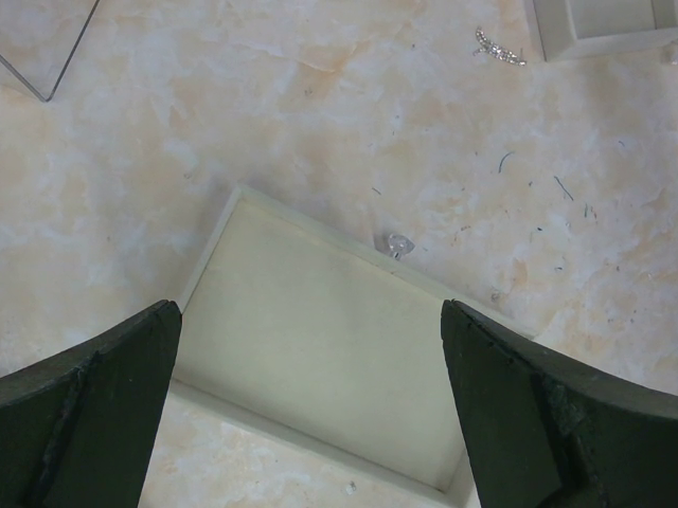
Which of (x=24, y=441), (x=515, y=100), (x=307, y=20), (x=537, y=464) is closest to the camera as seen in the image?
(x=24, y=441)

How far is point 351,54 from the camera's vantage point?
1.060 ft

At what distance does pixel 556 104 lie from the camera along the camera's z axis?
0.36 meters

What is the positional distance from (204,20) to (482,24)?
0.20 meters

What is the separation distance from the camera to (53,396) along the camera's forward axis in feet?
0.24

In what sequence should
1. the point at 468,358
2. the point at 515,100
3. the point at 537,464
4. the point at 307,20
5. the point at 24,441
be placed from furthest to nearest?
the point at 515,100 > the point at 307,20 > the point at 468,358 > the point at 537,464 > the point at 24,441

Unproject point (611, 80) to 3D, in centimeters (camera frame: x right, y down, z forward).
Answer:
(21.7, -13.9, 37.8)

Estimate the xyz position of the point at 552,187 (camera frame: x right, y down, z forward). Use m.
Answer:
(0.163, -0.051, 0.361)

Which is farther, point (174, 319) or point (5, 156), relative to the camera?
point (5, 156)

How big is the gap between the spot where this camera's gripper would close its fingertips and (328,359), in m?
0.17

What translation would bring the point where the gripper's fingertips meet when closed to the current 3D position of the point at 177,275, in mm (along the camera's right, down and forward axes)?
(-94, -5, 140)

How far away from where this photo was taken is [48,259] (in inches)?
10.59

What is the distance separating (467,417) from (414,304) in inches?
7.89

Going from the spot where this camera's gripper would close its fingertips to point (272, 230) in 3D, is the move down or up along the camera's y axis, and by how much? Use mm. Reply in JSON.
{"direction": "up", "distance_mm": 35}

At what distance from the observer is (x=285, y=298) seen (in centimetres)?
30.3

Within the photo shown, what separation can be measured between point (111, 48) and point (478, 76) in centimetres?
25.8

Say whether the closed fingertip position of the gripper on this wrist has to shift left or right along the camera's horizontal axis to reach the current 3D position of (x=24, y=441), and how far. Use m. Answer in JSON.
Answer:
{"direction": "left", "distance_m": 0.037}

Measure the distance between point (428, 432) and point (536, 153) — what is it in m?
0.22

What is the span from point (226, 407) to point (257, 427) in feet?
0.08

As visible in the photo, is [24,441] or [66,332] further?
[66,332]

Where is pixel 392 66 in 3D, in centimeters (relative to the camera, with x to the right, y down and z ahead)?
(3.8, -13.5, 33.1)

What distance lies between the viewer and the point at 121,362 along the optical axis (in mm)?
99

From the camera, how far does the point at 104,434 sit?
92 millimetres

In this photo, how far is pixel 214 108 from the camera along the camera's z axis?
298mm

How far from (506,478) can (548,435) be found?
0.02 meters

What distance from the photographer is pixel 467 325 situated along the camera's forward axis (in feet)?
0.42

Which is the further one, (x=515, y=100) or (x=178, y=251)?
(x=515, y=100)
